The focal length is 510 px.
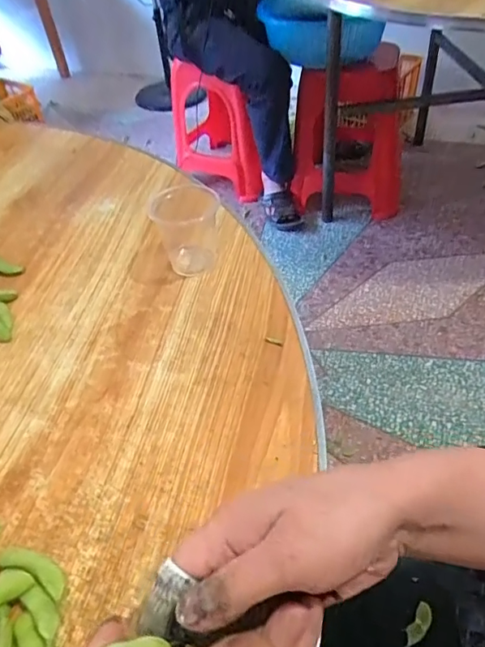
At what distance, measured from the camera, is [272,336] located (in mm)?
420

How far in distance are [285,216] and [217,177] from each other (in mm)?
319

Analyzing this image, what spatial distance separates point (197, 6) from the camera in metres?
1.38

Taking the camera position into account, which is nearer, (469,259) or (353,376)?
(353,376)

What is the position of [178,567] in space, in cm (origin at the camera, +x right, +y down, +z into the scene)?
(-3.0, 11.4, 23.7)

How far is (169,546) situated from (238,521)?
9.6 centimetres

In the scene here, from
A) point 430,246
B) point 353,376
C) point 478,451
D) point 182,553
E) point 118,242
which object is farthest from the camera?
point 430,246

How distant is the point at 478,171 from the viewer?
6.313 ft

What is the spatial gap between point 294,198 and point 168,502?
137.7 cm

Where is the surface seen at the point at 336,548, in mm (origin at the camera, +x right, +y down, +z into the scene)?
(41, 98, 221)

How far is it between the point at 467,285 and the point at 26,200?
1.21m

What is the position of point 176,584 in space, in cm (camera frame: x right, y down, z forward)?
(-3.0, 11.9, 23.2)

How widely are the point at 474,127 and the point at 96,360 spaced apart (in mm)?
1967

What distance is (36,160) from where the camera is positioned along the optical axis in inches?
25.69

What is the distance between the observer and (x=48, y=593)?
289 mm

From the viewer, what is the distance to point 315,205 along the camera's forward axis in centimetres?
160.6

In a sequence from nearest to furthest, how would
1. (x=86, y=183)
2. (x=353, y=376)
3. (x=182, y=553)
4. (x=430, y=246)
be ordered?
1. (x=182, y=553)
2. (x=86, y=183)
3. (x=353, y=376)
4. (x=430, y=246)

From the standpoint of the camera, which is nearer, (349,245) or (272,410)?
(272,410)

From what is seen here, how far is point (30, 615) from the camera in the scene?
10.90 inches

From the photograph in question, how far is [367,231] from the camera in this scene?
63.23 inches

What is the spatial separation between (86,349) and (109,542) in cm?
16.8

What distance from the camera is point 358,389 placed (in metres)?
1.23
